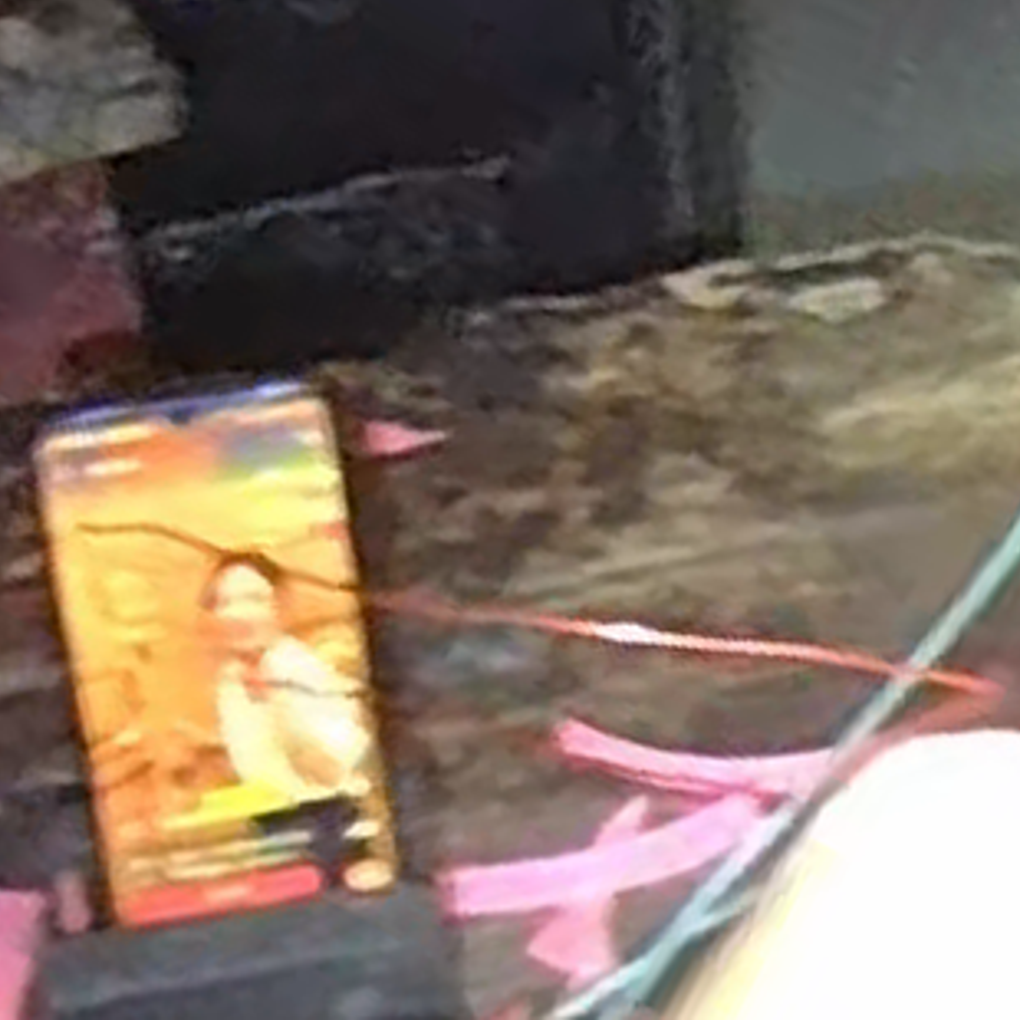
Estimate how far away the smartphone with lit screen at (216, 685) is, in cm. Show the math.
Endpoints: (176, 398), (253, 908)
Real size ~ 13.2 cm
Size in pixels = sqrt((253 - 176)**2 + (908 - 398)**2) = 516 px
Focal length ~ 2400 px
Distance from the camera = focal length * real size / size in pixels = 2400 * 13.2 / 516 = 61.4 cm
